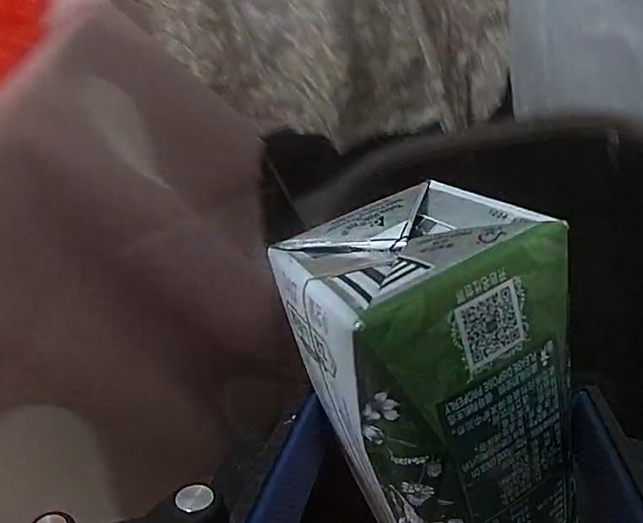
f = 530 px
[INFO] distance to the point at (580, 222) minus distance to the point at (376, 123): -507 mm.
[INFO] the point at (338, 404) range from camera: 101 mm.
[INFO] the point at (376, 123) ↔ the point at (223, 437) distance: 659 mm.
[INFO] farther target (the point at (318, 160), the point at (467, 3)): The point at (318, 160).
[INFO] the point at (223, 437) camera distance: 248 mm.
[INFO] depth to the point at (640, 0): 274 mm.
